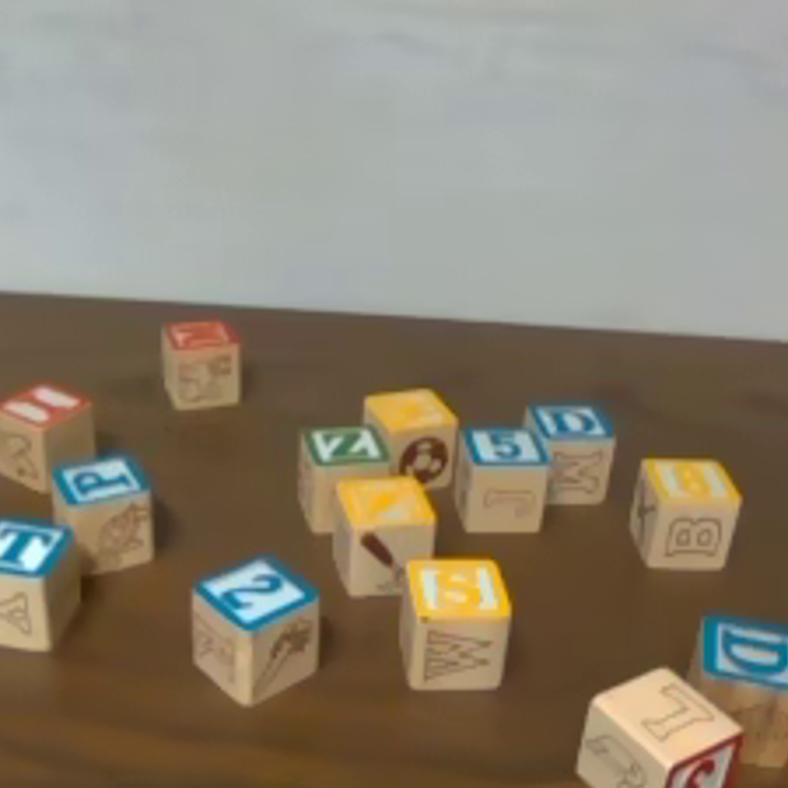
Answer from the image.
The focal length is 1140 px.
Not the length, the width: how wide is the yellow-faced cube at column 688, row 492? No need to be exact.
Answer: roughly 4 centimetres
